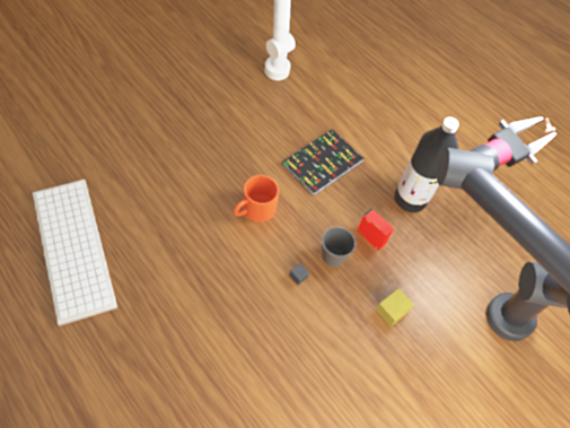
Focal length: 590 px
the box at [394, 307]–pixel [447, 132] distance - 41 cm
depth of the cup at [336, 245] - 146 cm
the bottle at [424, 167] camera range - 138 cm
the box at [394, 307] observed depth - 136 cm
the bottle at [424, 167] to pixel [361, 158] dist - 25 cm
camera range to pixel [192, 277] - 139 cm
